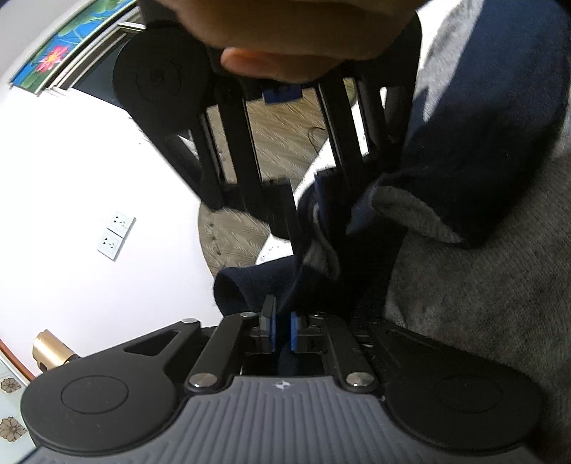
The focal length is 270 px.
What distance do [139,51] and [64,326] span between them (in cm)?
103.2

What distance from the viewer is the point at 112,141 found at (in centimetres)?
84.9

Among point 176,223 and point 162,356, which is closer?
point 162,356

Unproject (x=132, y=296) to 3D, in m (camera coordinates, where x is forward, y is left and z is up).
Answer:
(0.767, 0.489, -0.190)

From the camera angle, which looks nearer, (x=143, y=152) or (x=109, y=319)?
(x=109, y=319)

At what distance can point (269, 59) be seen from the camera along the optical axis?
7.1 cm

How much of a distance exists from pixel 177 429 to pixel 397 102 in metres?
0.123

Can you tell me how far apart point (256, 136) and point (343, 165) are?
33.27 inches

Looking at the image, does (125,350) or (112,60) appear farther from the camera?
(112,60)

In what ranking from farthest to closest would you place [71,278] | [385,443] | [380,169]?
[71,278] → [380,169] → [385,443]

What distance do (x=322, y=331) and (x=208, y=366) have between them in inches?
1.77

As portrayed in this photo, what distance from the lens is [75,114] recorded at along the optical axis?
836 millimetres

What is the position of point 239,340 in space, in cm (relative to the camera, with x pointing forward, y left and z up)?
(8.3, 1.4, -3.4)

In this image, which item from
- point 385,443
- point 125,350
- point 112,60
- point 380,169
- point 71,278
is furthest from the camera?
point 112,60

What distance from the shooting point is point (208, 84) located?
84mm

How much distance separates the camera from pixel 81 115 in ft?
2.758

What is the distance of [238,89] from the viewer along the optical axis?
0.087m

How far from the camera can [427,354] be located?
0.064m

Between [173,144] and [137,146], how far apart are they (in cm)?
96.5

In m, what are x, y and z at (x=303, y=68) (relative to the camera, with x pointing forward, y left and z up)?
(0.073, -0.007, 0.055)

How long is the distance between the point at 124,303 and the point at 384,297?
0.878m

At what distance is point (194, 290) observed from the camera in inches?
31.52

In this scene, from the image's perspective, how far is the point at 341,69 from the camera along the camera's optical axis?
8.2cm
